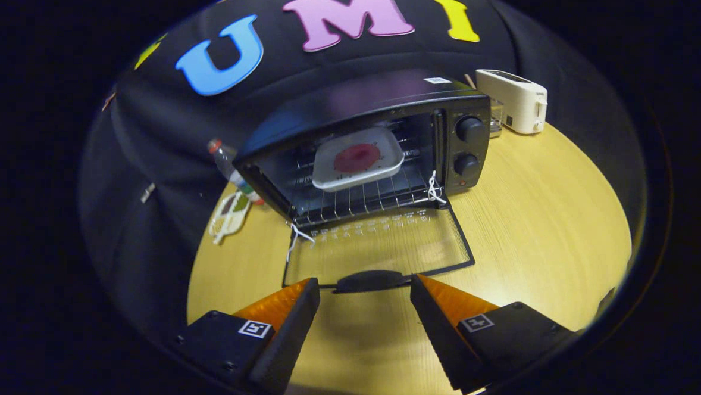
Depth reading at the spot at [478, 226]? (Unit: cm) Just the number.
Answer: 23.9
Is it the case that the spot at [284, 239] is closer to the camera than the spot at [237, 124]? True or false?
Answer: True
Does the spot at [398, 330] appear closer to the camera than the spot at [258, 89] in this picture? True or false?
Answer: True
Is the spot at [228, 211] further back in the scene than the spot at [431, 89]? True or false?
Answer: True
Now find how far the spot at [398, 330] is from the spot at [284, 239]. (Unit: cm) Just the number.
Answer: 25.2
